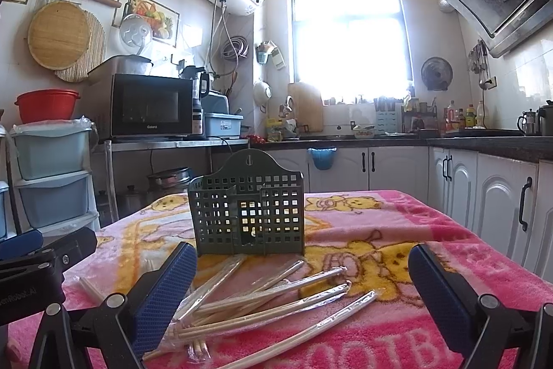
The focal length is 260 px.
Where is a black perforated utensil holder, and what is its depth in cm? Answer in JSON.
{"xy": [245, 208], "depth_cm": 37.8}
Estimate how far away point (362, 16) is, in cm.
217.0
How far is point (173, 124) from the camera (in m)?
1.010
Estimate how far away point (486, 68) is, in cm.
146.6
